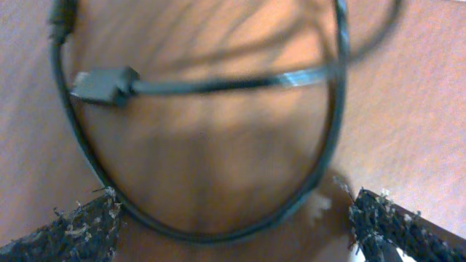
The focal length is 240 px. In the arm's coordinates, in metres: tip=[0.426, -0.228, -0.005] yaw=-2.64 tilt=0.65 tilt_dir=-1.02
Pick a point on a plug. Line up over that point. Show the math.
Plug: pixel (103, 84)
Where the gripper would land: (230, 214)
Error right in the picture ≈ -0.057 m
Error up in the picture ≈ 0.055 m
Picture right, in the arm's axes = (cos(yaw), sin(yaw)) = (cos(-2.64), sin(-2.64)) = (-0.877, -0.481)
Picture up, in the arm's axes = (-sin(yaw), cos(yaw)) = (0.481, -0.877)
Move = error right × picture right + error up × picture up = -0.057 × (-0.877, -0.481) + 0.055 × (0.481, -0.877) = (0.076, -0.021) m
New position = tip + move = (0.426, -0.228) + (0.076, -0.021) = (0.502, -0.249) m
Distance to move = √(0.076² + (-0.021)²) = 0.079 m
Lined up before the move (within 0.02 m)? 0.079 ≥ 0.02, so no
